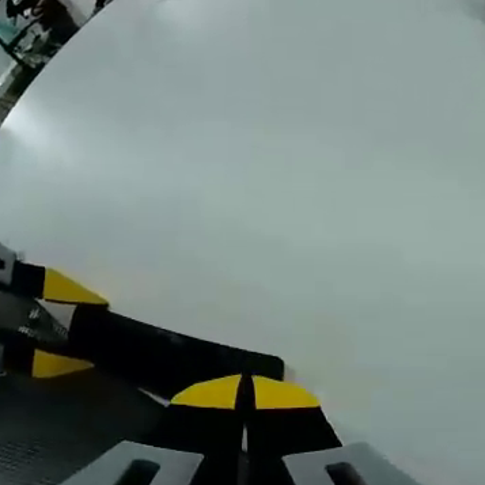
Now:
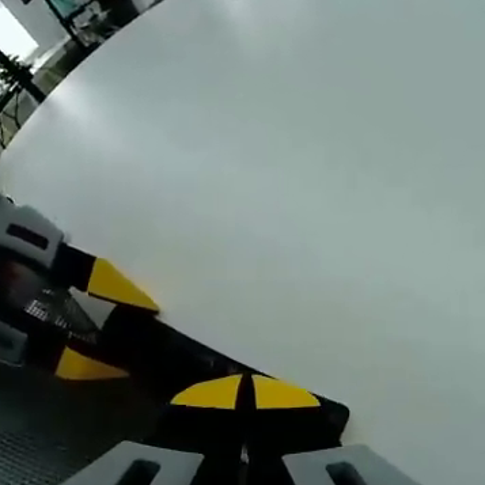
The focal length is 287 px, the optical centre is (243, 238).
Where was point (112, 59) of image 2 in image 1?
[56, 77]
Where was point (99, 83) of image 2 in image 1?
[47, 104]
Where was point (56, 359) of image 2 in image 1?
[30, 362]
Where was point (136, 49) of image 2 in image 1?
[77, 64]
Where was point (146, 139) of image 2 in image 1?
[92, 150]
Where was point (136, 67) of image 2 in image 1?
[78, 82]
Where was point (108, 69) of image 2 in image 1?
[53, 89]
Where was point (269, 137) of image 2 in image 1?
[201, 126]
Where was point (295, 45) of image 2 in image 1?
[222, 34]
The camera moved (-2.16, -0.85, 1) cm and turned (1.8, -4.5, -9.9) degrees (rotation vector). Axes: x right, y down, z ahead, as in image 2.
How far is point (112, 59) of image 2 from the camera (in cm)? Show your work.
Same point in image 1: (56, 77)
Lens distortion: too large to triangulate
Depth ≈ 50.1 cm
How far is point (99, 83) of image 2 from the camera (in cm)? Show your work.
Same point in image 1: (47, 104)
Lens distortion: too large to triangulate
Depth ≈ 44.0 cm
